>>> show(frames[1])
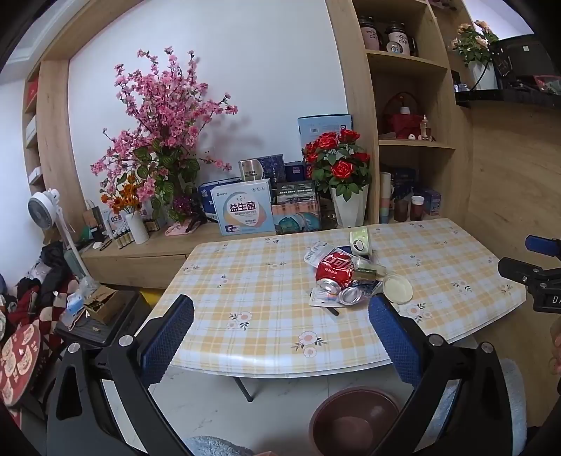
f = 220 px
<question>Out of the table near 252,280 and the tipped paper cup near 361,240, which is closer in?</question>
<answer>tipped paper cup</answer>
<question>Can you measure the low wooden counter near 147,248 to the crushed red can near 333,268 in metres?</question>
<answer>1.026</answer>
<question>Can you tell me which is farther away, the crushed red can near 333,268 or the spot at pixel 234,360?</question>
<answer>crushed red can near 333,268</answer>
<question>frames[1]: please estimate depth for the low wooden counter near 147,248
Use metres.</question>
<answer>1.058</answer>
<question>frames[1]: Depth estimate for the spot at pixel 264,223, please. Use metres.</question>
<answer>0.997</answer>
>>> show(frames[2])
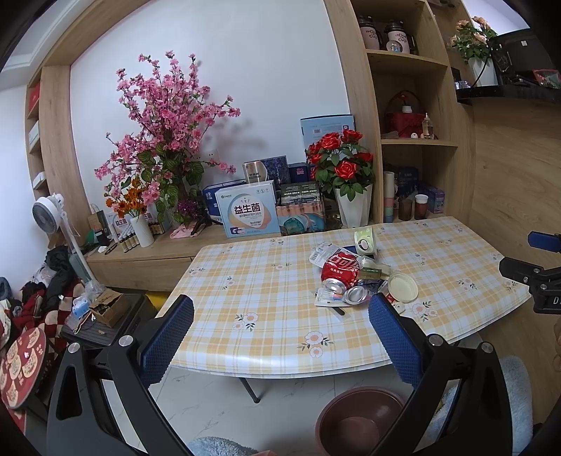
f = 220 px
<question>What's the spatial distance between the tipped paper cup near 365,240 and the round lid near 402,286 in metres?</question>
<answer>0.167</answer>
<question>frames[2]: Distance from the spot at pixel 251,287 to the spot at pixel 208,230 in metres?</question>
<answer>0.682</answer>
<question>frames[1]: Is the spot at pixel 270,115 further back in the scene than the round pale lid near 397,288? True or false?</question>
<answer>true</answer>
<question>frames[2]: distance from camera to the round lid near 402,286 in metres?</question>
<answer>0.492</answer>
